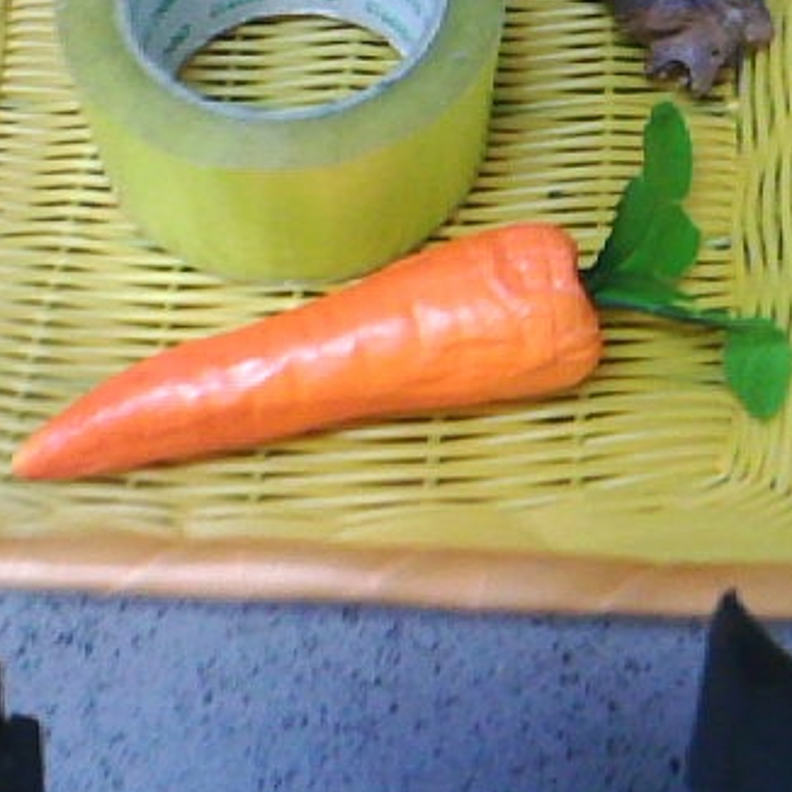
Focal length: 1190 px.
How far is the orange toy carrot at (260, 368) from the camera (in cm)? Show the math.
True span ≈ 12.6 cm
Endpoints: (60, 413), (589, 296)
Span in pixels = √((589 - 60)² + (413 - 296)²) = 542 px
Distance = focal length · true span / span in pixels = 1190 · 12.6 / 542 = 27.7 cm
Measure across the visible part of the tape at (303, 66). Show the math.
True span ≈ 10.2 cm
Endpoints: (69, 66), (494, 66)
Span in pixels = 494 - 69 = 425 px
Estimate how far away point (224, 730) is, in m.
0.28
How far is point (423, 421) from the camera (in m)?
0.30
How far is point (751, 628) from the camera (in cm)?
11.4
